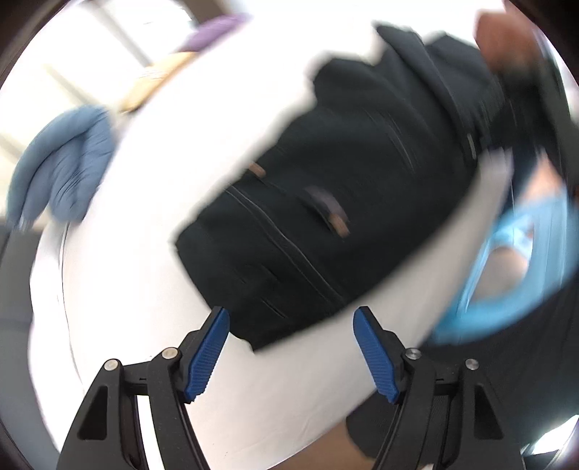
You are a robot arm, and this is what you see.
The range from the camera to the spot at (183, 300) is 28 centimetres.
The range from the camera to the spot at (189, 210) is 33 centimetres.
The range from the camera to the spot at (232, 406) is 20 centimetres.
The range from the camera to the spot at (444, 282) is 18 centimetres.
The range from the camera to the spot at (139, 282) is 32 centimetres.
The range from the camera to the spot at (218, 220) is 22 centimetres.
